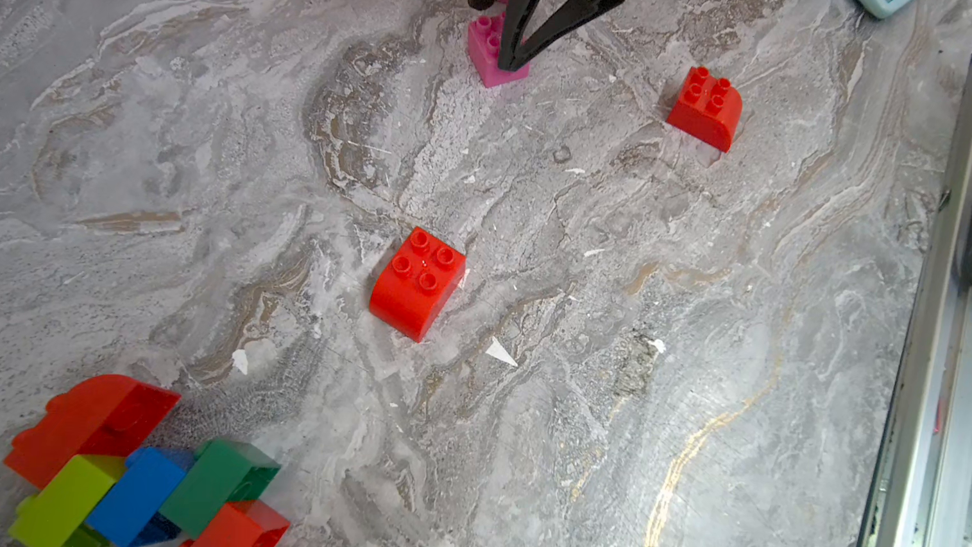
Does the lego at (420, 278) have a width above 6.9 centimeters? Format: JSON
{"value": false}
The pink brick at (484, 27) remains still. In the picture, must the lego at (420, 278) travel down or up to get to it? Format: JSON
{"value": "up"}
